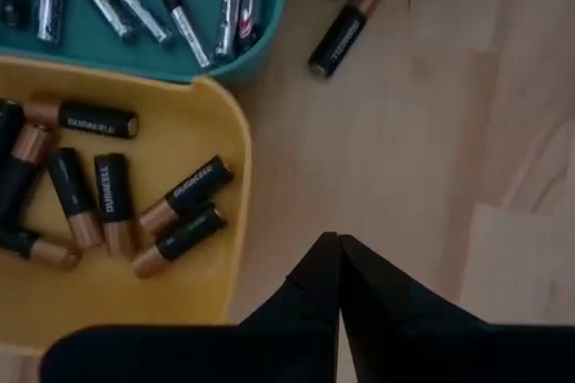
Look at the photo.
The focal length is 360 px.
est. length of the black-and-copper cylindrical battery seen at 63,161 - 49 mm
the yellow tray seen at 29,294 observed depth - 159 mm
